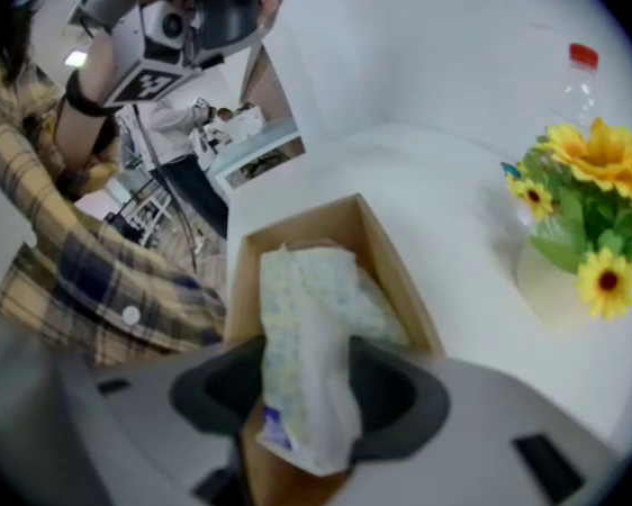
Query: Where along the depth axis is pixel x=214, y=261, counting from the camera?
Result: ~1690mm
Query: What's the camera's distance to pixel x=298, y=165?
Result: ~444mm
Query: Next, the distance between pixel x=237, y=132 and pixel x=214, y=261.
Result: ~1359mm
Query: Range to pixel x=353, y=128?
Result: ~670mm
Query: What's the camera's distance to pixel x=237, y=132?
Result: ~1308mm
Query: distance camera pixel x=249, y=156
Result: ~1019mm
